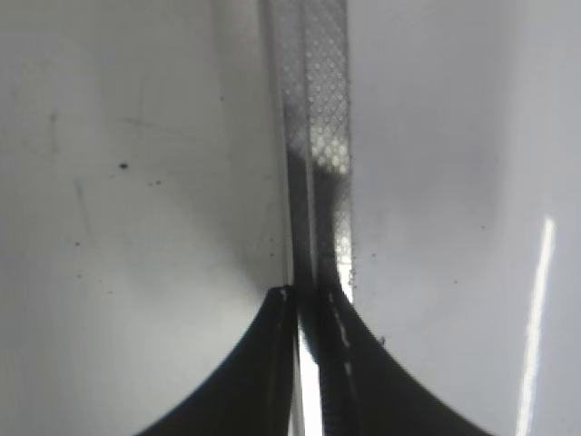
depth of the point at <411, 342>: 12.9 centimeters.
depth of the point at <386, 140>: 10.8 centimeters.
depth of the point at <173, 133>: 10.4 centimeters.
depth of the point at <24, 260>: 11.6 centimeters.
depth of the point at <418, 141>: 10.9 centimeters.
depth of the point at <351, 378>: 7.7 centimeters.
